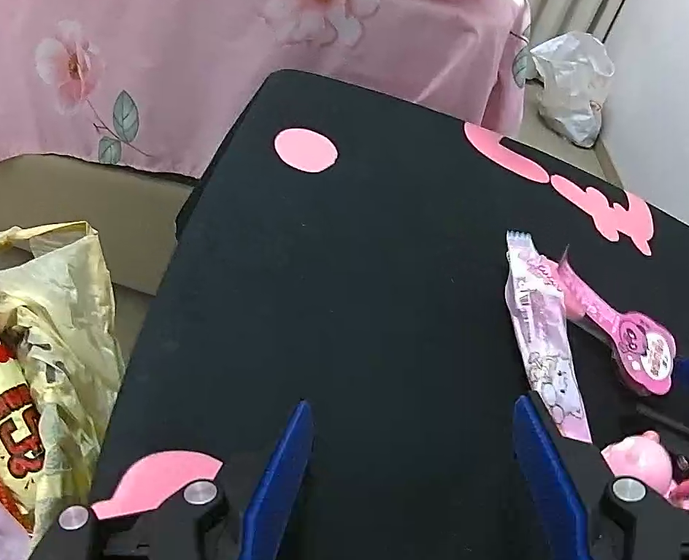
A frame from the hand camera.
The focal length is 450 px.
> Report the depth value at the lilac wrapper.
About 7.3 in.
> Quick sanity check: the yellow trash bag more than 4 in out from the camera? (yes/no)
Yes.
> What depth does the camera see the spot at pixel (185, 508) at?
About 2.8 in.
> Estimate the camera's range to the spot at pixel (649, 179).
About 47.0 in.
